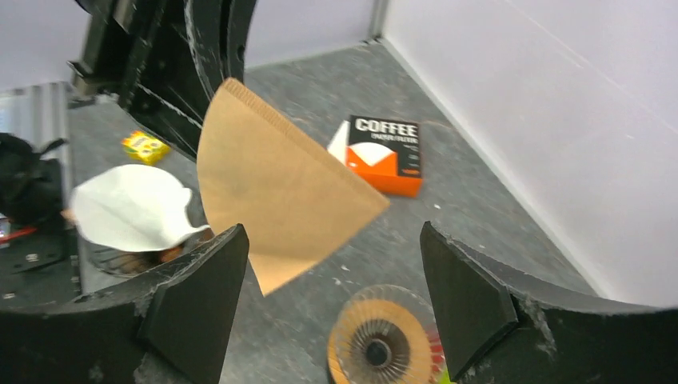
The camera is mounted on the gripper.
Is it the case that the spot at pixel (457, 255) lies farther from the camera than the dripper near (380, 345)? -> No.
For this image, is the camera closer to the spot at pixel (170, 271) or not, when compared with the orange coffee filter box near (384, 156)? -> Yes.
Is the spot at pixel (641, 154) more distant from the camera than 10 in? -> Yes.
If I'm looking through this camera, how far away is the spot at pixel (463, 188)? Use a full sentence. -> The camera is separated from the spot at pixel (463, 188) by 0.635 m.
